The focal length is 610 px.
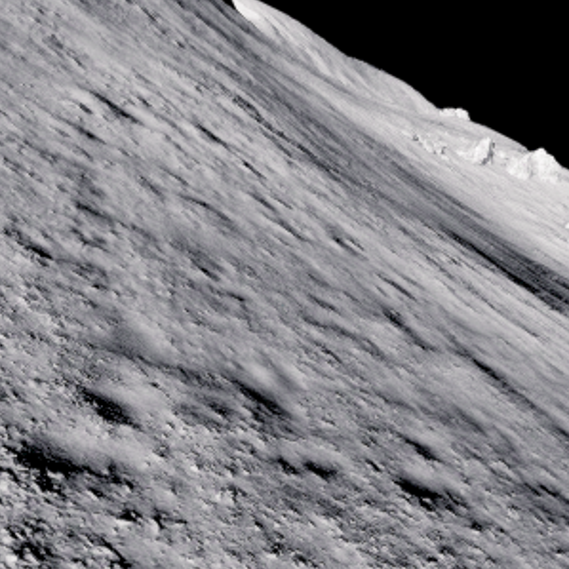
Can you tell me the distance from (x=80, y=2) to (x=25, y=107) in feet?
47.8

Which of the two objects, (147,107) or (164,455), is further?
(147,107)

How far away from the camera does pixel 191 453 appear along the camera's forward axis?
20.5ft

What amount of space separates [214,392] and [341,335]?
3.67m

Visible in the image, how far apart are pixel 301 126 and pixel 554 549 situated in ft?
83.3

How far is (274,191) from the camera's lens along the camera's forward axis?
57.1 feet

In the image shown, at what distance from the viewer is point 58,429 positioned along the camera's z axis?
19.4ft

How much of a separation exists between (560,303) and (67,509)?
2344 cm

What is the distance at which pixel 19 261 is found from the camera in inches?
336

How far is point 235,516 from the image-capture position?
221 inches

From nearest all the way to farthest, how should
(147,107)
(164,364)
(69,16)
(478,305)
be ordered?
(164,364) → (478,305) → (147,107) → (69,16)

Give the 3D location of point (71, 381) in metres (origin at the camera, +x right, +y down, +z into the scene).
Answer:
(-2.15, 1.05, 6.65)

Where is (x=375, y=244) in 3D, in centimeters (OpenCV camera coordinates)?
(265, -105, 1755)

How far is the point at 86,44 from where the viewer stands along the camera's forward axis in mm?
21890

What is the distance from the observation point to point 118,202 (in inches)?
466

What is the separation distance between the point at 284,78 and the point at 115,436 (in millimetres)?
43397

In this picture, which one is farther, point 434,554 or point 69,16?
point 69,16

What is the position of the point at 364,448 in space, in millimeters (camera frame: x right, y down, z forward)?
(1025, 2108, 7561)

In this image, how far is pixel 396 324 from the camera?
12.4 metres

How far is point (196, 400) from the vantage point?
716 centimetres

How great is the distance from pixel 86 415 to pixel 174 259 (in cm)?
466

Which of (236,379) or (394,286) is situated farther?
(394,286)

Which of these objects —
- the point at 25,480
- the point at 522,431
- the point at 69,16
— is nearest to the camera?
the point at 25,480
